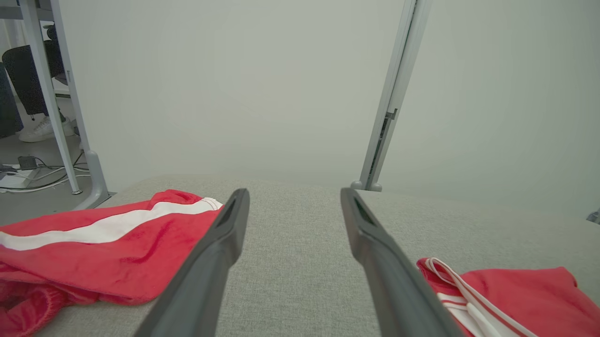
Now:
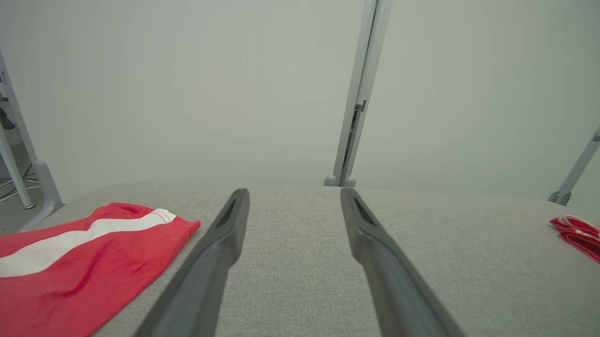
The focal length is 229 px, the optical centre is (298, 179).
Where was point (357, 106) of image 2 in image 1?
[387, 113]
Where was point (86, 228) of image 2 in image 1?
[150, 208]
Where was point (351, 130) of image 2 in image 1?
[380, 137]
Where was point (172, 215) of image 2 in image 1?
[219, 204]
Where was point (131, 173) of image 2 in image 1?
[172, 167]
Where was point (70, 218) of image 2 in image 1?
[131, 200]
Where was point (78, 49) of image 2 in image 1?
[135, 53]
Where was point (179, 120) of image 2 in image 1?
[218, 121]
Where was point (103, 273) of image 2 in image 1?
[166, 246]
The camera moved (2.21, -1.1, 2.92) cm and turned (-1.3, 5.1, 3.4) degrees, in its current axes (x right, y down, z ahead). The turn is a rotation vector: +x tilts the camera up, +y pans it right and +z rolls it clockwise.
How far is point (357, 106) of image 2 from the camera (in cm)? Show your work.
In image 1: (387, 113)
Lens distortion: small
With the camera's turn undone = (387, 113) rotated by (1.3, -5.1, -3.4) degrees = (361, 105)
Disparity in x = 361 − 357 = 4 px, too small to triangulate
Depth ≈ 70.3 cm
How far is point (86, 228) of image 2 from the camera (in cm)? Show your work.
In image 1: (150, 208)
Lens distortion: too large to triangulate
Depth ≈ 25.1 cm
